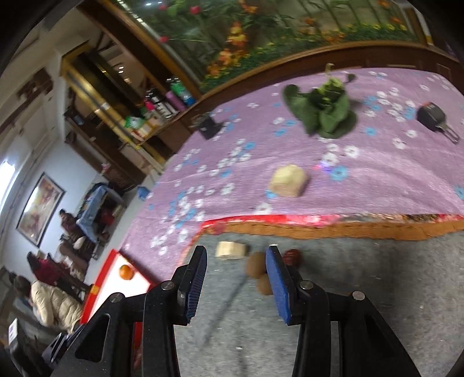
Comparing how far the pale cube at pixel (288, 181) and the dark red fruit at pixel (293, 257) are from the camera, the nearer is the dark red fruit.
Side to side, the width of the pale cube at pixel (288, 181) is about 1.7 inches.
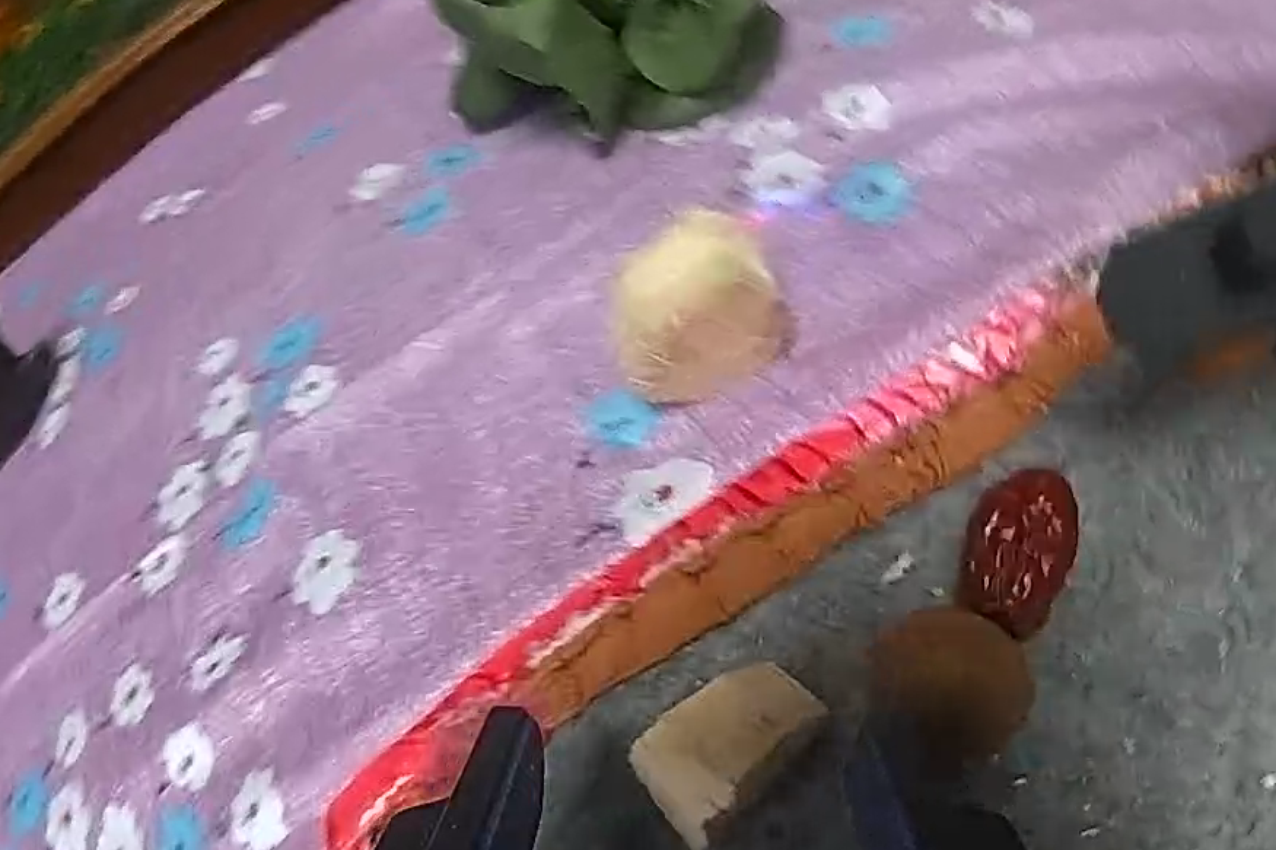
Side to side, the width of the tan wedge at pixel (729, 755) is about 0.8 inches.
